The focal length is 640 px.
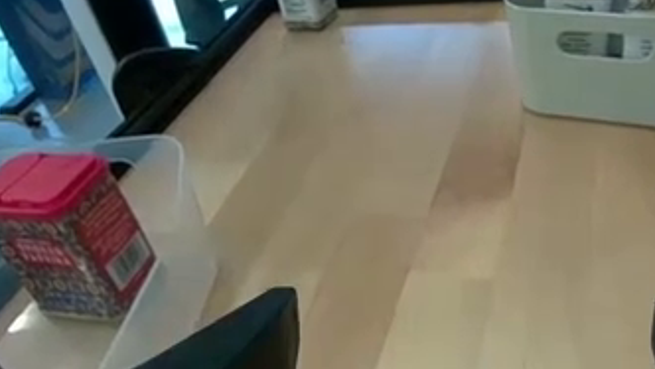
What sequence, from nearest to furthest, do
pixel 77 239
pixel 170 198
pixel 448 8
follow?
pixel 77 239 → pixel 170 198 → pixel 448 8

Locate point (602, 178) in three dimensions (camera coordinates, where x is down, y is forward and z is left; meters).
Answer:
(-0.004, 0.366, -0.165)

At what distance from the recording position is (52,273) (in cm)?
35.5

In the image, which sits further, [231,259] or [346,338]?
[231,259]

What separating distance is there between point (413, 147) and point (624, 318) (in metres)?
0.19

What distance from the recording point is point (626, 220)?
13.20 inches

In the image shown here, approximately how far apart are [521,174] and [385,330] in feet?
0.46

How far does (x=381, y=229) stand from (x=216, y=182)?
140 mm

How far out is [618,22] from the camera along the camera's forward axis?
358 millimetres

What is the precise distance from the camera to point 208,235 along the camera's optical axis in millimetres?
378

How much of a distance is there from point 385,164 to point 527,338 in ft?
0.56

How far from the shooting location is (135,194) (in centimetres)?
37.4

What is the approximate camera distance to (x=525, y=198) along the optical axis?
1.213ft

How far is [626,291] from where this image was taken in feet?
0.98

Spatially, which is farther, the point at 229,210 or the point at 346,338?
the point at 229,210

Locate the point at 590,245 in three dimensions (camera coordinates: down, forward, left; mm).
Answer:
(33, 327, -141)

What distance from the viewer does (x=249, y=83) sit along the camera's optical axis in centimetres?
57.3

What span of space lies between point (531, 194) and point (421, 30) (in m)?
0.26

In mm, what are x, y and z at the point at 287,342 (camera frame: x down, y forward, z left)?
(24, 98, 6)

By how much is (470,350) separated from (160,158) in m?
0.19

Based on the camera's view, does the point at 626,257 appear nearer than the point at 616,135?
Yes

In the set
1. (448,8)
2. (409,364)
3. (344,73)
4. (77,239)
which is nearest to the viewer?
(409,364)

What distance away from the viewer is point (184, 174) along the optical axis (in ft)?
1.12
